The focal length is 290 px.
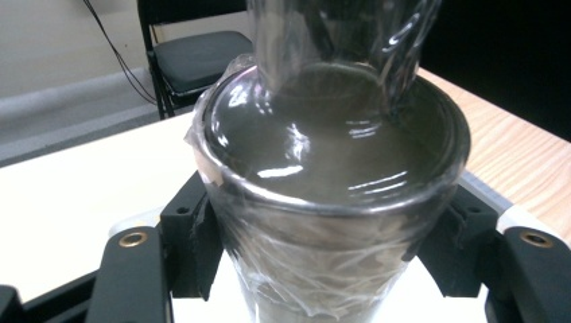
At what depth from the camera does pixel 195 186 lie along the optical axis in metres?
0.08

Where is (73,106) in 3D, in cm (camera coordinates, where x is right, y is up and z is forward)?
(-93.8, 24.2, 128.1)

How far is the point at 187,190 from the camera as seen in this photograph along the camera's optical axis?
0.269 ft

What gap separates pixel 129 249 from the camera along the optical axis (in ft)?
0.21

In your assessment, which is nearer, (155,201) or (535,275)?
(535,275)

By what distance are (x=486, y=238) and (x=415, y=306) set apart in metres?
0.19

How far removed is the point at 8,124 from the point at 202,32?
0.89m

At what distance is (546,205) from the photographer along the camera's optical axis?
301 millimetres

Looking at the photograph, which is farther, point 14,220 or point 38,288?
point 14,220

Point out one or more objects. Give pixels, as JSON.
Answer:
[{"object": "plastic-wrapped metal cup", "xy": [330, 202]}]

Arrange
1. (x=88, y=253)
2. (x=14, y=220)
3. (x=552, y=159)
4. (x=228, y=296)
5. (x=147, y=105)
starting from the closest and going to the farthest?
(x=228, y=296) → (x=88, y=253) → (x=14, y=220) → (x=552, y=159) → (x=147, y=105)

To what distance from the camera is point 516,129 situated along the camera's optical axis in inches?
15.43

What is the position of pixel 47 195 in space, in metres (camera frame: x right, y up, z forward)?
(-0.247, -0.035, 0.301)

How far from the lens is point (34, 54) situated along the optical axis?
1095 mm

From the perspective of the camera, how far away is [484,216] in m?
0.07

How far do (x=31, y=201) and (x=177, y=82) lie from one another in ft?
2.17

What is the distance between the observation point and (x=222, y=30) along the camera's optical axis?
127.1 centimetres

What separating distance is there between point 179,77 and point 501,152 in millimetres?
836
